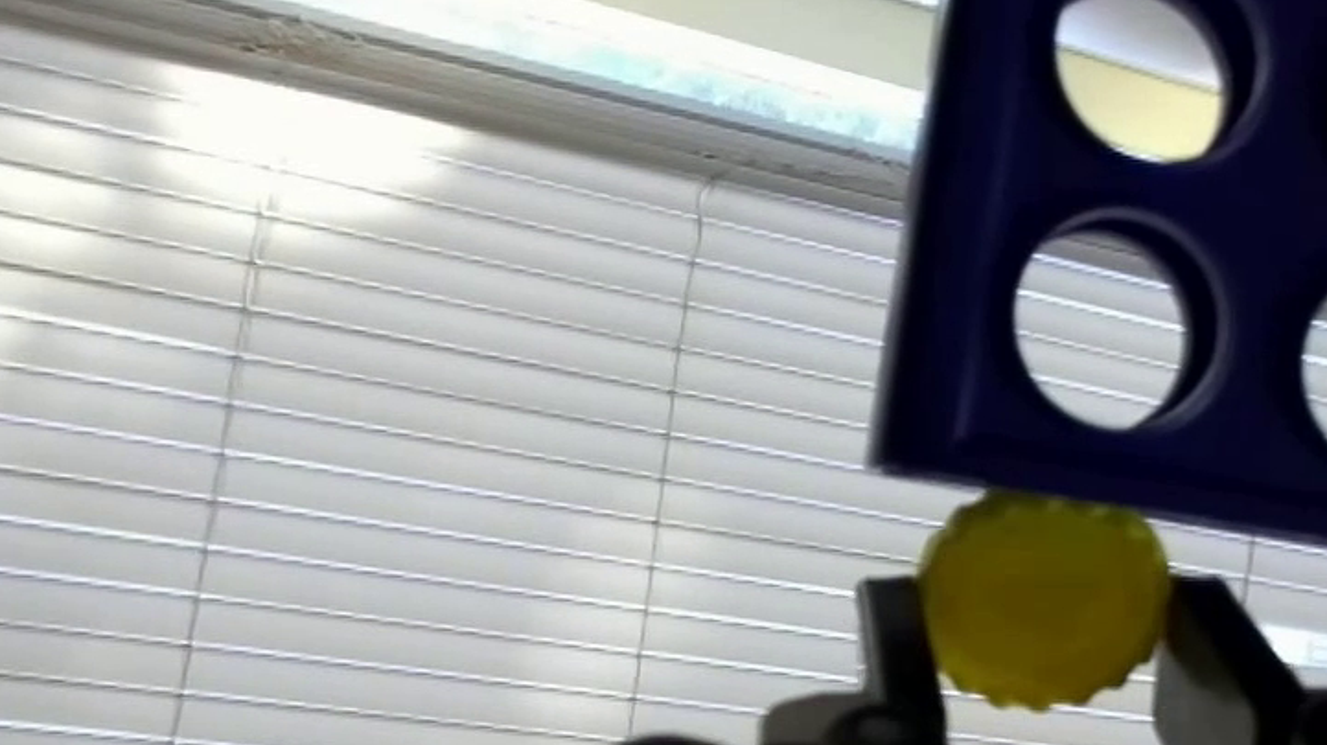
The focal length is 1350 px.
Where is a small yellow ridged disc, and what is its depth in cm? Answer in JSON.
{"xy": [1040, 565], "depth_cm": 15.8}
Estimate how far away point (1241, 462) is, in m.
0.159
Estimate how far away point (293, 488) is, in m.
0.595
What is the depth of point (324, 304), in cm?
59.8
